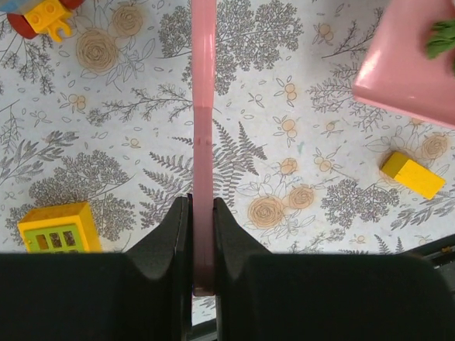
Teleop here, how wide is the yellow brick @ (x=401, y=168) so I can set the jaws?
Approximately 1.0 in.
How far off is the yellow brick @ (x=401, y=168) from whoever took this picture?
Approximately 12.9 in.
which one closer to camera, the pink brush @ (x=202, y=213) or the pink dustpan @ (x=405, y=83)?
The pink brush.
